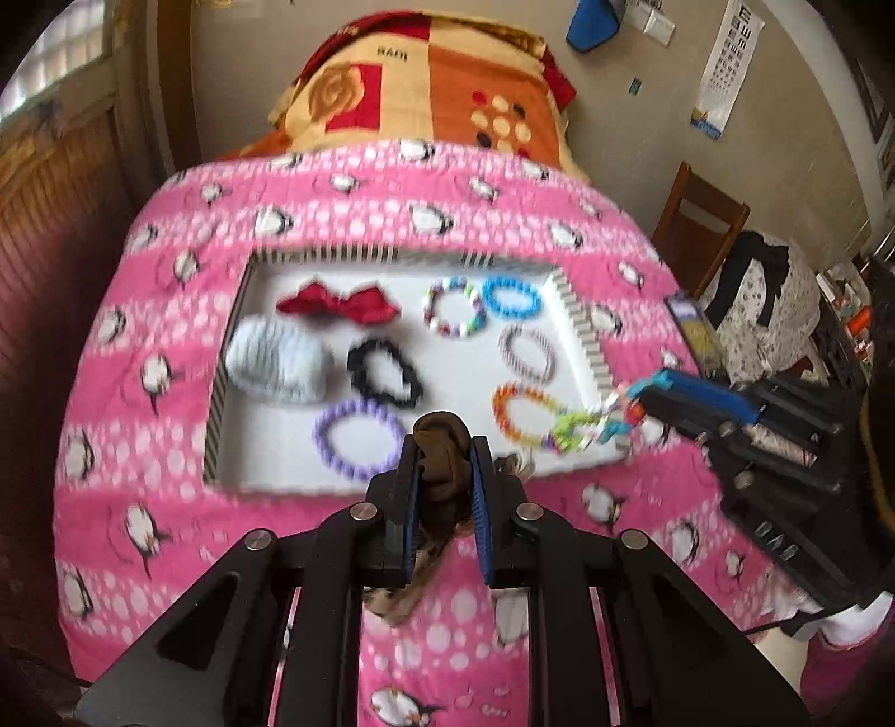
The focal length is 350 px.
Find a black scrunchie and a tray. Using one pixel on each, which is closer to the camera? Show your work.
Black scrunchie: pixel (358, 354), depth ≈ 27.8 cm
Tray: pixel (259, 448), depth ≈ 23.1 cm
Compare the depths: 23.1 < 27.8
Answer: tray
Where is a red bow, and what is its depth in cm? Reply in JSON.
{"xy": [368, 306], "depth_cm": 28.7}
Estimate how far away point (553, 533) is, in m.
0.068
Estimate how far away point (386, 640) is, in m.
0.181
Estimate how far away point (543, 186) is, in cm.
47.6
